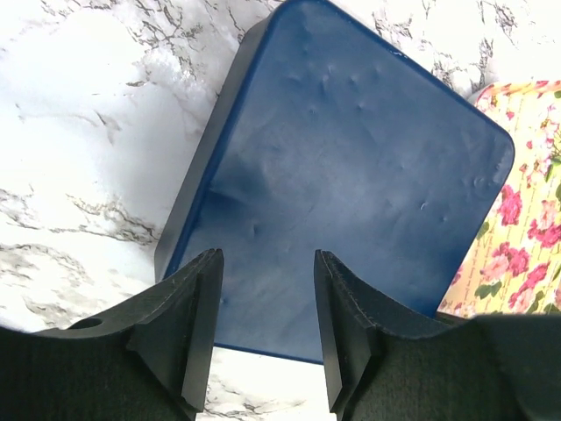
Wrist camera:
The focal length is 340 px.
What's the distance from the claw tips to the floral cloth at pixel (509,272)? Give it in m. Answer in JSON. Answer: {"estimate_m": 0.331}
